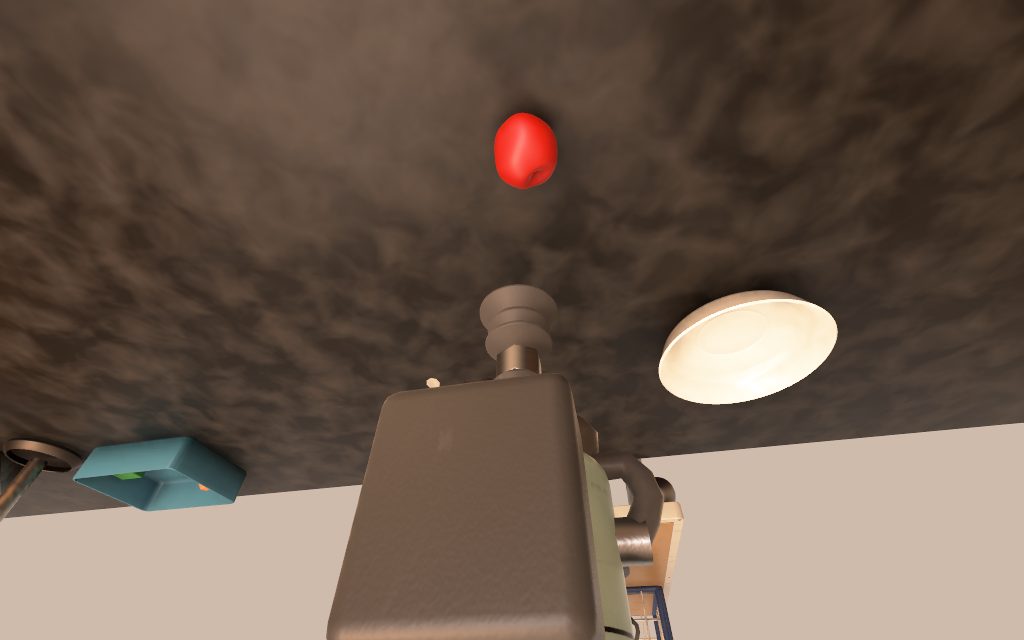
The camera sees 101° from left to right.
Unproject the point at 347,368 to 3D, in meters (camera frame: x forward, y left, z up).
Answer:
(0.490, 0.191, -0.056)

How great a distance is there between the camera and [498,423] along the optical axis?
0.203 feet

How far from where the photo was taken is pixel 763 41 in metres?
0.26

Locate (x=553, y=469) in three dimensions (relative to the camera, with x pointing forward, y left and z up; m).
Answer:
(0.055, -0.005, -0.020)

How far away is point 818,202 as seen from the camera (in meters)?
0.33

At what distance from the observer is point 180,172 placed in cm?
31.6

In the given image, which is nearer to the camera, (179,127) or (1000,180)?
(179,127)

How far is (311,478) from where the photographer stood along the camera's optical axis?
708mm

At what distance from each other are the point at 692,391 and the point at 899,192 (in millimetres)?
247

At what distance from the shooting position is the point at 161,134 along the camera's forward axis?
296mm

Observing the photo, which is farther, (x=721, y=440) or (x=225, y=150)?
(x=721, y=440)

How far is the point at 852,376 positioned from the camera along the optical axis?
1.635 feet

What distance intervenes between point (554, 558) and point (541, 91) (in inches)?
11.33

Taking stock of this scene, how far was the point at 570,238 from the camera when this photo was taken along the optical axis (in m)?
0.36

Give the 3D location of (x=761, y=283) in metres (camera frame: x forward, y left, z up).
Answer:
(0.394, -0.233, 0.034)

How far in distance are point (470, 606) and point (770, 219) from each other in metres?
0.39

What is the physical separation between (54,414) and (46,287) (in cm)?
28.3

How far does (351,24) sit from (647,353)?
0.39 m

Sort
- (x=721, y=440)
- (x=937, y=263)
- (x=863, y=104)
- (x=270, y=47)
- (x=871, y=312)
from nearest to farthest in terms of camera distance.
(x=270, y=47)
(x=863, y=104)
(x=937, y=263)
(x=871, y=312)
(x=721, y=440)

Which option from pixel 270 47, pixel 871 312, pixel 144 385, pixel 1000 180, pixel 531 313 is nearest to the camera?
pixel 531 313

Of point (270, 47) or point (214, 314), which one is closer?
point (270, 47)

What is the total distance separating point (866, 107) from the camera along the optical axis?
0.925 feet

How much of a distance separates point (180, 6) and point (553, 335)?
368 mm
